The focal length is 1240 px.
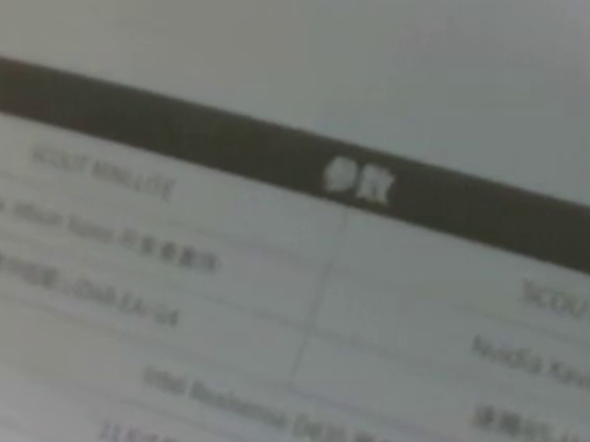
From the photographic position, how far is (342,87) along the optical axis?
0.157 m

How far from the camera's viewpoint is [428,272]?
0.146 metres

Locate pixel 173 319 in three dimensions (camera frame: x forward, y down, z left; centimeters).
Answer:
(15.5, 1.2, 1.5)

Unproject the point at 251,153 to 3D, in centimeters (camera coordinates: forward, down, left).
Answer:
(15.8, -0.8, 0.5)

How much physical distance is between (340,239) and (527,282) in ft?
0.077

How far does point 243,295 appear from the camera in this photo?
0.153m

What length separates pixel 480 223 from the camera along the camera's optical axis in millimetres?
146

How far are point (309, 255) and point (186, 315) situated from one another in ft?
0.056

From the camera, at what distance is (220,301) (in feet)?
0.504

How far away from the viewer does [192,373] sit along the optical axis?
152 millimetres

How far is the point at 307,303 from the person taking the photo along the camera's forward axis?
150mm

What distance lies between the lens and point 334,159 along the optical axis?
0.506 feet

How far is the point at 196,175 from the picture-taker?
160mm

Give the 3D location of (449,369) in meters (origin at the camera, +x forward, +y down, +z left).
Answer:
(0.142, 0.017, -0.018)
